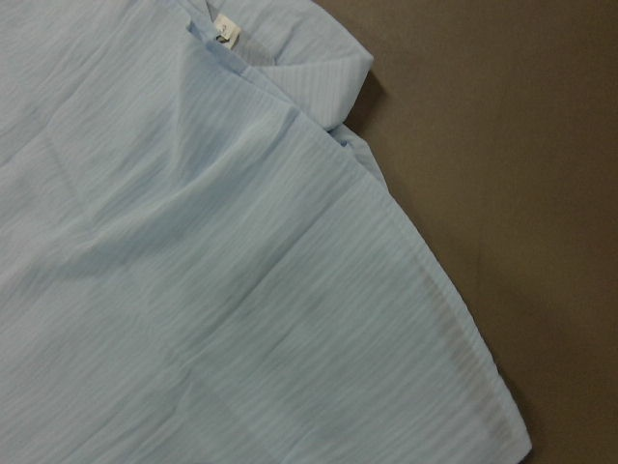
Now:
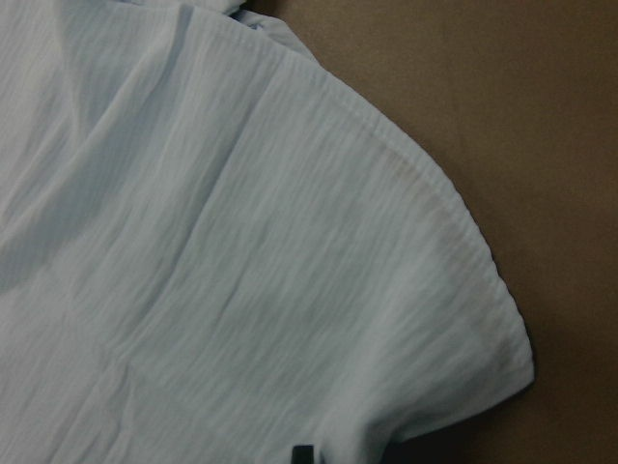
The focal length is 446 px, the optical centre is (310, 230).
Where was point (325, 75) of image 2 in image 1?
[391, 201]
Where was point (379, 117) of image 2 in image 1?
[423, 246]
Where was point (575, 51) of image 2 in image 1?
[565, 250]
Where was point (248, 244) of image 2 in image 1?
[305, 306]
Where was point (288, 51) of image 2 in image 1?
[367, 173]
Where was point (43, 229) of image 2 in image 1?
[131, 240]
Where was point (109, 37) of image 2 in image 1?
[218, 98]
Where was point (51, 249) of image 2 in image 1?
[135, 258]
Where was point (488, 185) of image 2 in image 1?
[486, 320]
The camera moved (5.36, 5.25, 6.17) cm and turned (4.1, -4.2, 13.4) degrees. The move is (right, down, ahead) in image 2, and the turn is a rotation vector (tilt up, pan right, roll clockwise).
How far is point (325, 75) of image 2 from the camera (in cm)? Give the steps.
In image 1: (391, 201)
Lens distortion: small
With the camera's turn undone = (391, 201) rotated by (-4.1, 4.2, -13.4) degrees = (419, 210)
Parallax in y = 210 − 75 = 135 px
Pixels from centre = 210 − 230 = -20 px
Depth = (focal length × move down − pixels from centre × move ahead) / parallax = (446 × 5.25 − (-20) × 6.17) / 135 = (2341.5 − (-123.4)) / 135 = 2464.9 / 135 = 18.3 cm
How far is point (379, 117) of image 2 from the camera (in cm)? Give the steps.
In image 1: (423, 246)
Lens distortion: small
With the camera's turn undone = (423, 246) rotated by (-4.1, 4.2, -13.4) degrees = (463, 247)
Parallax in y = 247 − 117 = 130 px
Pixels from centre = 247 − 230 = 17 px
Depth = (focal length × move down − pixels from centre × move ahead) / parallax = (446 × 5.25 − 17 × 6.17) / 130 = (2341.5 − 104.89) / 130 = 2236.61 / 130 = 17.2 cm
